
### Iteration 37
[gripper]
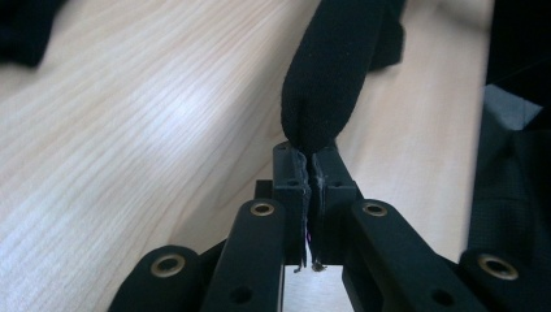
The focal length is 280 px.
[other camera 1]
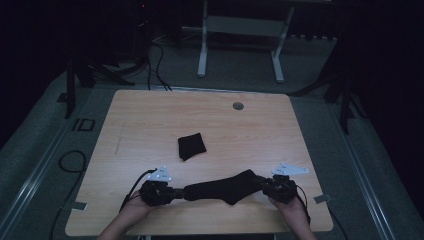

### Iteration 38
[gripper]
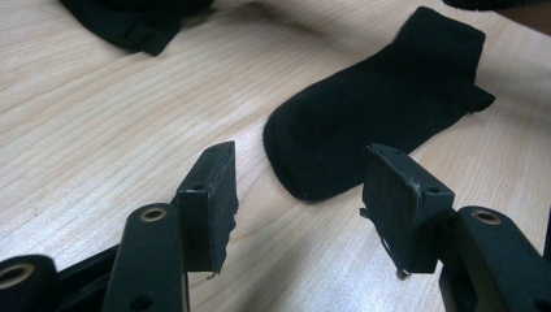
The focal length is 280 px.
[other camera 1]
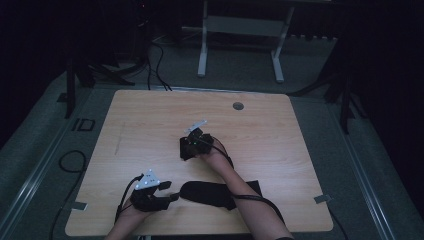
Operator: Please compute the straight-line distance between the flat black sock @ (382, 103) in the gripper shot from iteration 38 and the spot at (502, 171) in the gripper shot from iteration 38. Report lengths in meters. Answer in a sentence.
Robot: My estimate is 0.089 metres.
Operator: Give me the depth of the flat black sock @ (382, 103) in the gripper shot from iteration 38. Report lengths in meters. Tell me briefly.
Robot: About 0.193 metres from the camera.
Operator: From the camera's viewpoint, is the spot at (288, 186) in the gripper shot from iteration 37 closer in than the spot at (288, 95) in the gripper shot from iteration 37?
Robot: yes
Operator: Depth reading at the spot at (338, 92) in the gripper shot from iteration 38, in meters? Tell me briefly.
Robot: Looks like 0.185 metres.
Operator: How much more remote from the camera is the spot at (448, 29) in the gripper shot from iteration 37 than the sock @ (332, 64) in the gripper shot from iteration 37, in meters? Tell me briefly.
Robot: 0.182 metres behind.
